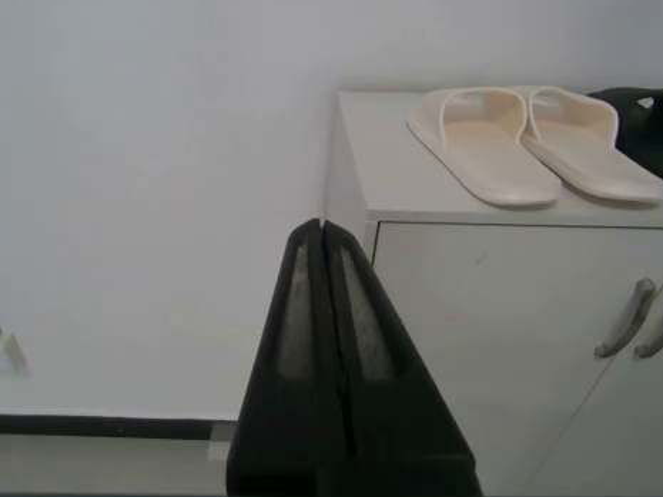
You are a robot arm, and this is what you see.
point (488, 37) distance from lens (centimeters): 53.2
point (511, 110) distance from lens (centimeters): 40.5
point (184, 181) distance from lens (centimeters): 57.8
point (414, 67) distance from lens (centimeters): 53.9
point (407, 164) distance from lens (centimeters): 37.6
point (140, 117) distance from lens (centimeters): 52.9
